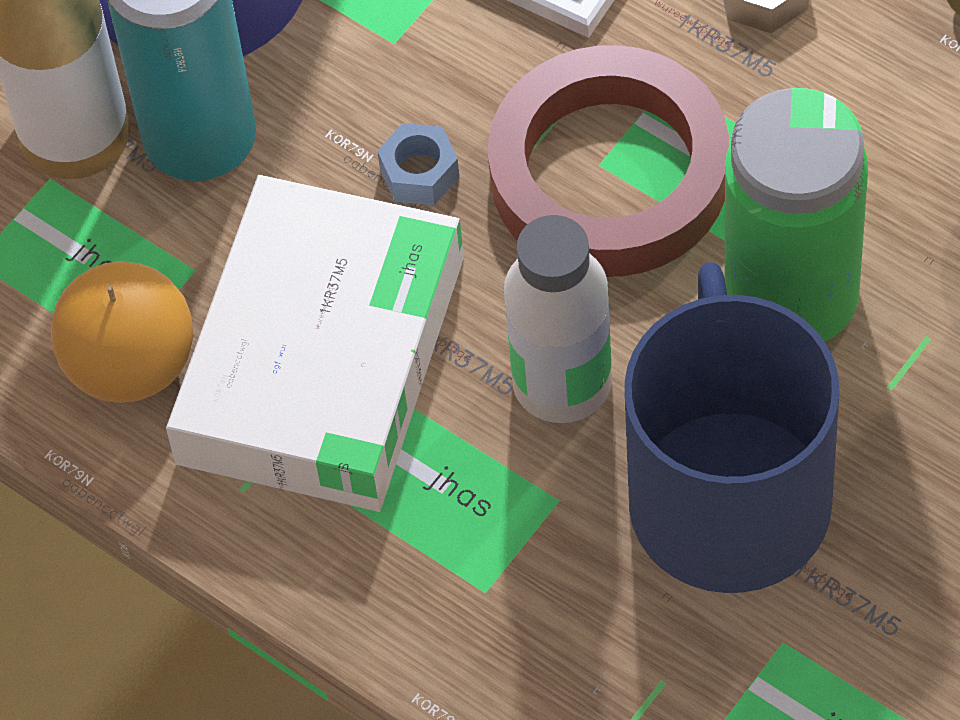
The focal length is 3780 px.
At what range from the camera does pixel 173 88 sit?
65.58 inches

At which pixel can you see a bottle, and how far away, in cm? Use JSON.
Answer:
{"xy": [558, 322], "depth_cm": 159.4}

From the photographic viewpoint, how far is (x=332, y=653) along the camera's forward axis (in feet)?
5.314

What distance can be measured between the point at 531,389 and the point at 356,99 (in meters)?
0.189

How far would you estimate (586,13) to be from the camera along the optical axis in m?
1.756

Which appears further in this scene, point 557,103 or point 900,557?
point 557,103

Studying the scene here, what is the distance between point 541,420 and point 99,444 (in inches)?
7.72

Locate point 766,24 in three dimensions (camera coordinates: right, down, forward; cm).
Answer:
(13.3, -15.6, 175.7)

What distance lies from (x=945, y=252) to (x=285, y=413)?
0.308 metres

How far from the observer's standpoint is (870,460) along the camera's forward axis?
5.417 feet

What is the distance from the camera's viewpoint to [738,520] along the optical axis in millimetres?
1563

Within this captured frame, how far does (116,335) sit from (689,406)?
251mm

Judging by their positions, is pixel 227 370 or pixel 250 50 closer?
pixel 227 370

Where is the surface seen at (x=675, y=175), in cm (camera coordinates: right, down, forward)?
(8.9, -8.4, 172.7)

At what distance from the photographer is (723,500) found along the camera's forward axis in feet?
5.077

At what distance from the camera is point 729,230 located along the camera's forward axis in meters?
1.623

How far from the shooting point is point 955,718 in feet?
5.217

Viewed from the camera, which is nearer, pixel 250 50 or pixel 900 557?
pixel 900 557

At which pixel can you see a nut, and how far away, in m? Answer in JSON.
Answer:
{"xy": [411, 146], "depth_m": 1.732}
